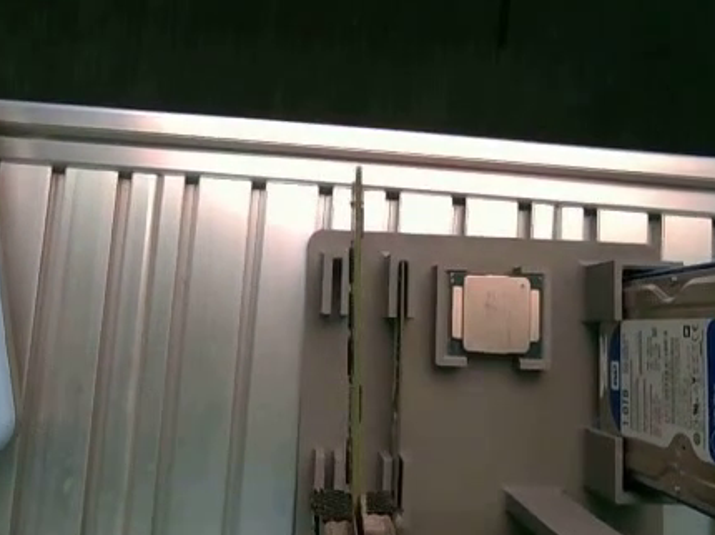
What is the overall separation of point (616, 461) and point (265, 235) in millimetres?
224

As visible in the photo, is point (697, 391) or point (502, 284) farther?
point (502, 284)

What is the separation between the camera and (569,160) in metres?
0.402

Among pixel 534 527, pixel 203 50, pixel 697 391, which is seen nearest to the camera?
pixel 697 391

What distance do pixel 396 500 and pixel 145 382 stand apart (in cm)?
15.4

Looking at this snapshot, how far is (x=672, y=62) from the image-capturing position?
132.9cm

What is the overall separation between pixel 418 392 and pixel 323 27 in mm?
1049

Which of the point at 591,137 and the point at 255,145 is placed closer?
the point at 255,145

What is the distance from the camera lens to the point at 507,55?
4.244 ft

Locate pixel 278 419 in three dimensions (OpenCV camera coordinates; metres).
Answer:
(-0.045, 0.086, 0.371)

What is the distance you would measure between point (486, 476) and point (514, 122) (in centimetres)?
101.6

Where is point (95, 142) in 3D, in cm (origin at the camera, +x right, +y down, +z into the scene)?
(-15.7, -7.5, 38.4)

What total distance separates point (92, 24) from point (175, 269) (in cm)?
105.1

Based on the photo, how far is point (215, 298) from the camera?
0.377 m

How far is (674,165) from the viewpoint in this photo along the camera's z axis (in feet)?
1.334

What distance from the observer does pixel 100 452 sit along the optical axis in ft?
1.190

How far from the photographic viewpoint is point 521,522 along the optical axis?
371 millimetres

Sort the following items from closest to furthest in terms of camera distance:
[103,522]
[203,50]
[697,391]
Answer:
1. [697,391]
2. [103,522]
3. [203,50]

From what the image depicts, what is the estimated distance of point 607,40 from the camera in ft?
4.332

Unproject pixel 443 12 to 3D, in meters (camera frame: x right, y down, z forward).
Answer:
(0.169, -0.504, 1.293)

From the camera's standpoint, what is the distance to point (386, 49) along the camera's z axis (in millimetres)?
1272

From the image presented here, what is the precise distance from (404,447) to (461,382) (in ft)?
0.158

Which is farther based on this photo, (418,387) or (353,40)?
(353,40)
